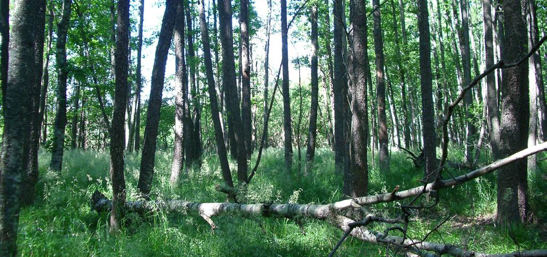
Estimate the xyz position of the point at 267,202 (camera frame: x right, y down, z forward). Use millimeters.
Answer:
(-99, 1312, 6262)

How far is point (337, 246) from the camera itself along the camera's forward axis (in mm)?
2855

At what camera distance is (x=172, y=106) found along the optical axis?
21.5 m

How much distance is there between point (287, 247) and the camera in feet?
18.0

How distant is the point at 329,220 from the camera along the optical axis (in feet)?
14.8

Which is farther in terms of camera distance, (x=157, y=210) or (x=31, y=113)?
(x=31, y=113)

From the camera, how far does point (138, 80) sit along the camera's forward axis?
2017cm

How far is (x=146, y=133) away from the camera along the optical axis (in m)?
7.30

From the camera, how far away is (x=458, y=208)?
827cm

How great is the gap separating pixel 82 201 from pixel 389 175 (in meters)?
8.32

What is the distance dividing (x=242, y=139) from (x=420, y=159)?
6.30 m

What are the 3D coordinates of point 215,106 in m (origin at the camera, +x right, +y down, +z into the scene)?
(-1.73, -0.64, 10.52)

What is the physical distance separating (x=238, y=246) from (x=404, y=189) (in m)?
6.07

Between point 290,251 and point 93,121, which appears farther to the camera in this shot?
point 93,121

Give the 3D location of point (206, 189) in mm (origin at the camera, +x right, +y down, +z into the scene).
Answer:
(-1761, 1607, 9344)

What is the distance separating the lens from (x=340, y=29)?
10.9 metres

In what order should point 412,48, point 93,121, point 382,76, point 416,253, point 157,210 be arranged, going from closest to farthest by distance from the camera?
point 416,253, point 157,210, point 382,76, point 412,48, point 93,121

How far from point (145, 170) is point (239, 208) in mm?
2399

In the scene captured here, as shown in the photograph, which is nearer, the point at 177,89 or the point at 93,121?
the point at 177,89

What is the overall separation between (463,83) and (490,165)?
1746cm

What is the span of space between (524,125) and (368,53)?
18.9 metres

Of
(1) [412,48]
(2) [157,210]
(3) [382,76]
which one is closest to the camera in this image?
(2) [157,210]

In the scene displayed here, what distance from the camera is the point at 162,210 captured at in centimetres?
656
